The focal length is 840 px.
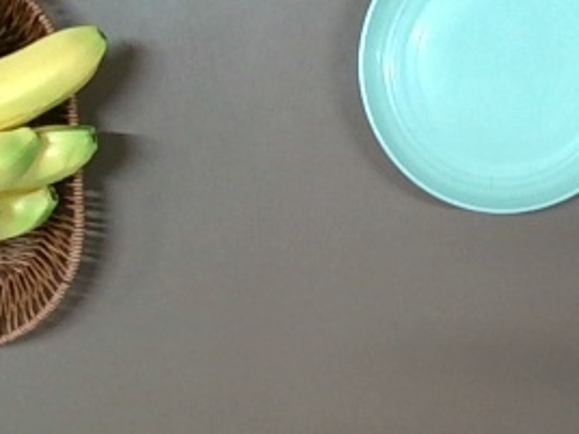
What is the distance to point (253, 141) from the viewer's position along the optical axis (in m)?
0.611

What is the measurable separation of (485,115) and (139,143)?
246 mm

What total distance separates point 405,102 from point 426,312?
0.504 feet

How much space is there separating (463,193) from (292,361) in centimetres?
18.2

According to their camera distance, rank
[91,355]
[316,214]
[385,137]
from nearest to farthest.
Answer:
[385,137]
[316,214]
[91,355]

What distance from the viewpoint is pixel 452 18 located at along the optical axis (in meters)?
0.572

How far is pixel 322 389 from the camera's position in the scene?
0.633m

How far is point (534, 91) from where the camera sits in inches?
22.52

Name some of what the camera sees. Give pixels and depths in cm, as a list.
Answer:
- mint-green plate (510, 59): 57.1 cm

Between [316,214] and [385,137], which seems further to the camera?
[316,214]

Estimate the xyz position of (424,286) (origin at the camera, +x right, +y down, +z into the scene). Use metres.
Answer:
(0.100, 0.051, 0.610)

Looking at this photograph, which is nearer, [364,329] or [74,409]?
[364,329]

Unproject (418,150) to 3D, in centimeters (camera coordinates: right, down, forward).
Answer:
(9.0, -4.6, 58.3)

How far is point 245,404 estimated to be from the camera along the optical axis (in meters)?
0.644

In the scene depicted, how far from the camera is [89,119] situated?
624mm

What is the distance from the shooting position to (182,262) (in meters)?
0.632

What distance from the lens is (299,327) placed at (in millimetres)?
628

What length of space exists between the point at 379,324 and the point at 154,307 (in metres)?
0.168
